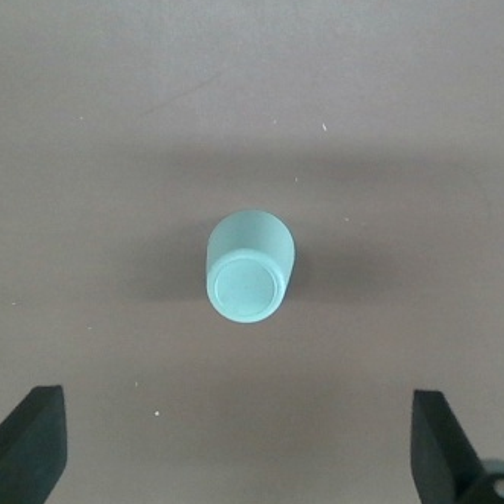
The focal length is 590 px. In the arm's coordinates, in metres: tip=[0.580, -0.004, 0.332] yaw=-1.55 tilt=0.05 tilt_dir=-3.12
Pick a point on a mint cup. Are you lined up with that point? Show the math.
Mint cup: at (247, 267)
Spot straight below the gripper: (266, 194)
Offset right in the picture ≈ -0.013 m
Offset up in the picture ≈ -0.038 m
Picture right, in the arm's axes = (cos(yaw), sin(yaw)) = (cos(-1.55), sin(-1.55)) = (0.021, -1.000)
Picture up, in the arm's axes = (-sin(yaw), cos(yaw)) = (1.000, 0.021)
Move = offset right × picture right + offset up × picture up = -0.013 × (0.021, -1.000) + (-0.038) × (1.000, 0.021) = (-0.038, 0.012) m
New position = tip + move = (0.580, -0.004) + (-0.038, 0.012) = (0.542, 0.008) m
Distance to move = √((-0.038)² + 0.012²) = 0.040 m
Lined up (within 0.02 m)? 0.040 ≥ 0.02, so no
